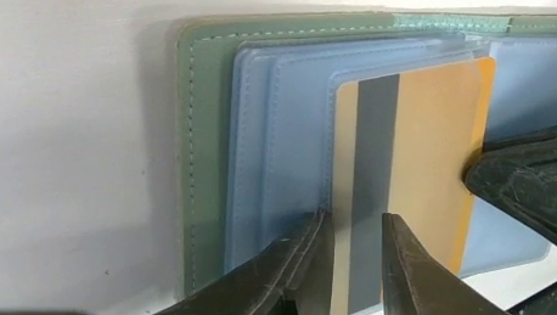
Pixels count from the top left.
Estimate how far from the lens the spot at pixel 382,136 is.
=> 147 mm
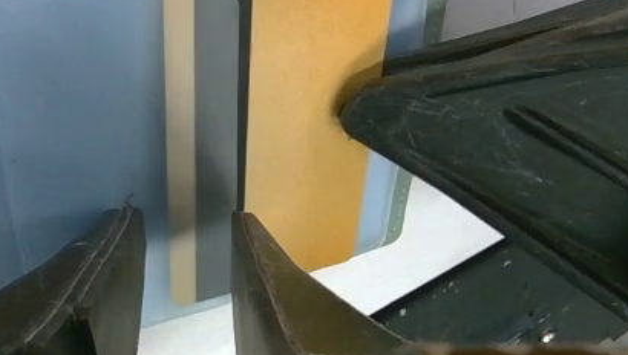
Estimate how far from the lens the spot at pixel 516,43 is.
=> 153 mm
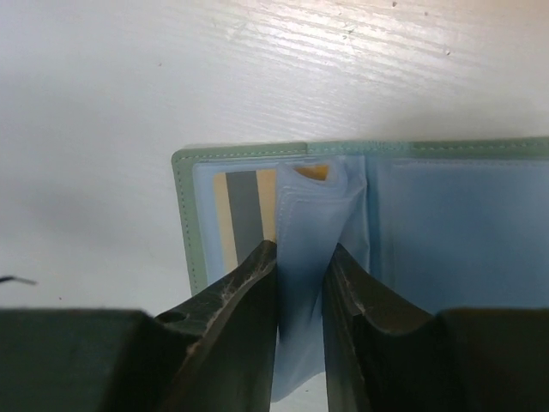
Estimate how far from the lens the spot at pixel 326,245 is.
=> 130 mm
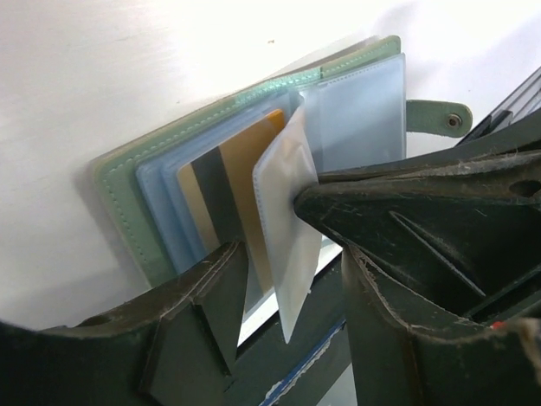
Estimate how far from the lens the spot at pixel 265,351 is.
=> 225 mm
